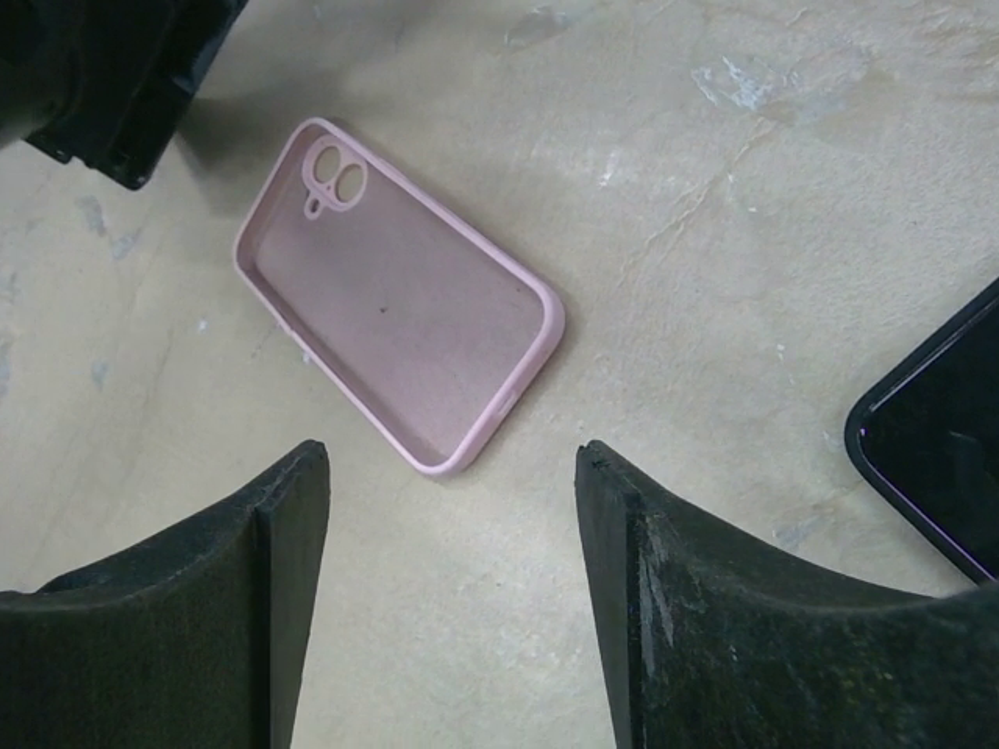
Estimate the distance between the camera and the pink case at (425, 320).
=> Approx. 9.8 inches
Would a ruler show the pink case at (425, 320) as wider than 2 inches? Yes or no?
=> Yes
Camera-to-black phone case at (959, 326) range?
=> Approx. 6.1 inches
